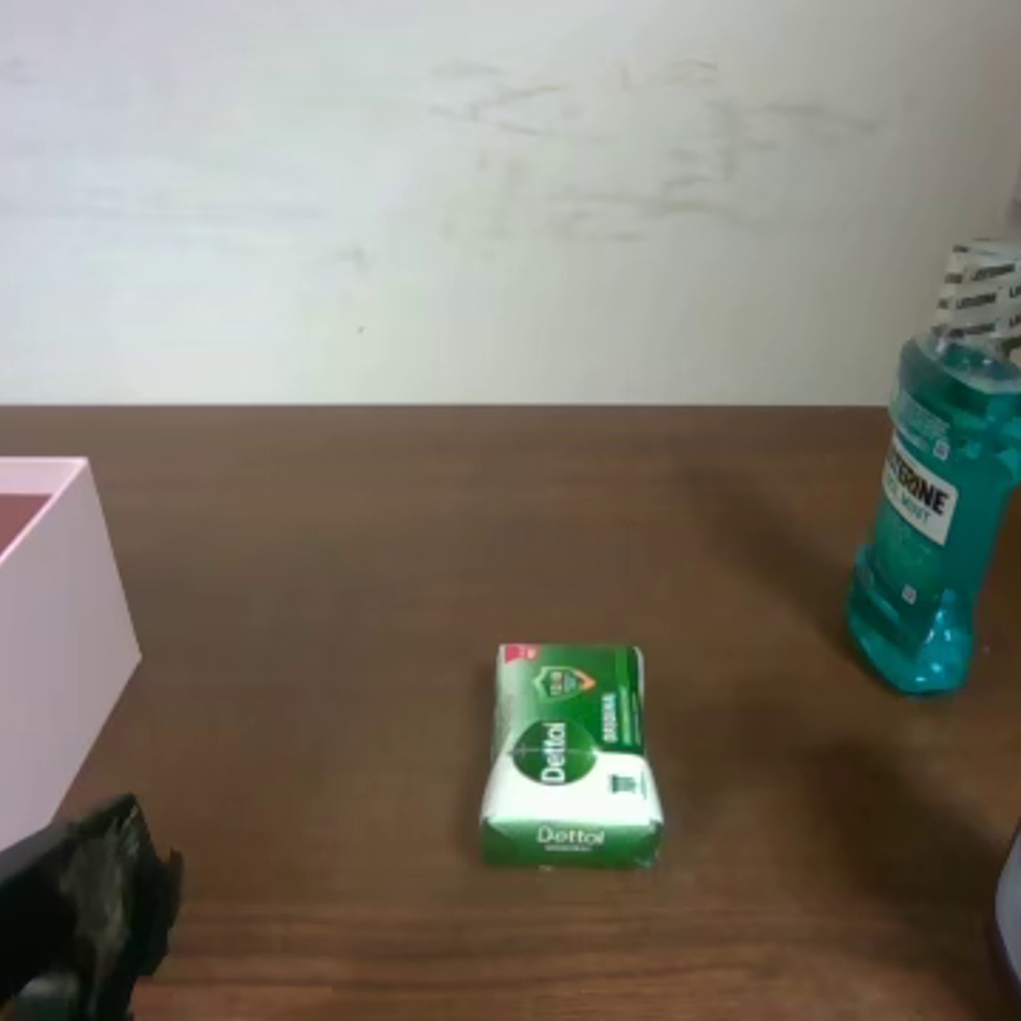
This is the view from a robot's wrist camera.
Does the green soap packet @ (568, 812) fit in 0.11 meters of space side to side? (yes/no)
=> Yes
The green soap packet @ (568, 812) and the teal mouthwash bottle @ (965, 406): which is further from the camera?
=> teal mouthwash bottle
